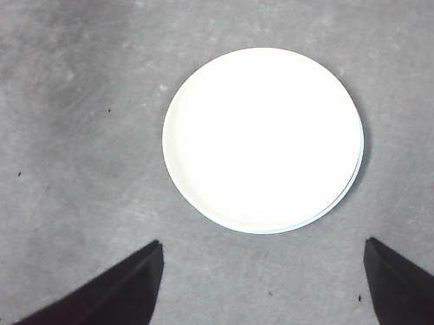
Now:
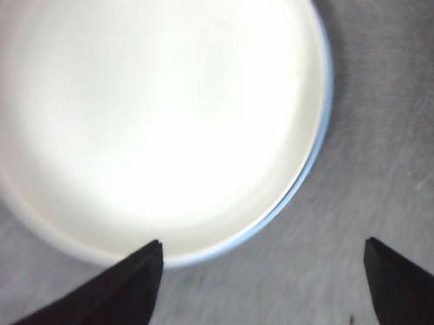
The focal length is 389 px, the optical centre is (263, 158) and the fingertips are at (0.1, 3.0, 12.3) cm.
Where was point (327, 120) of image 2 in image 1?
[359, 170]
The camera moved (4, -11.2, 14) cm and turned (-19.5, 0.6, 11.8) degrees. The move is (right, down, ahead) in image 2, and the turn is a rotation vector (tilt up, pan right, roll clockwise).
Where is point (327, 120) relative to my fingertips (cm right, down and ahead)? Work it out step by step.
In image 1: (359, 170)
Lens distortion: small
Corrected for the turn = (359, 170) rotated by (19.5, -0.6, -11.8) degrees = (346, 13)
Disparity in y = 13 - 120 = -107 px
Pixels from centre = 13 - 158 = -145 px
Depth = (focal length × move down - pixels from centre × move ahead) / disparity = (389 × (-11.2) - (-145) × 14) / (-107) = (-4356.8 - (-2030)) / (-107) = -2326.8 / (-107) = 21.7 cm
Right of the camera = (x - centre x) × depth / focal length = (327 - 263) × 21.7 / 389 = 3.6 cm
Down from the camera = (y - centre y) × depth / focal length = (120 - 158) × 21.7 / 389 = -2.1 cm
Offset = (right, down, depth) - fingertips = (3.6, -2.1, 21.7) - (0.1, 3.0, 12.3) = (3.5, -5.1, 9.4) cm
Would closing now pinch that exact spot? no
